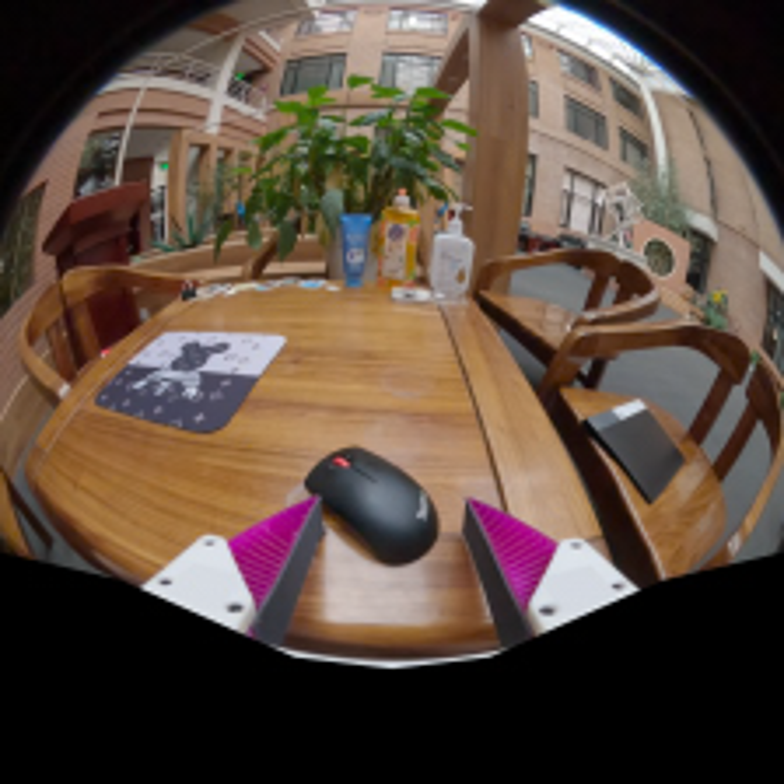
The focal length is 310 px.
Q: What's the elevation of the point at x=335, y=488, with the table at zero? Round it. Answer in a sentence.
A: It's 0.02 m up.
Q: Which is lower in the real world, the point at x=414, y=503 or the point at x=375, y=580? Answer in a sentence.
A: The point at x=375, y=580 is lower.
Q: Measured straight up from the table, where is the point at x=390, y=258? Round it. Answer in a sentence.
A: Its height is 0.07 m.
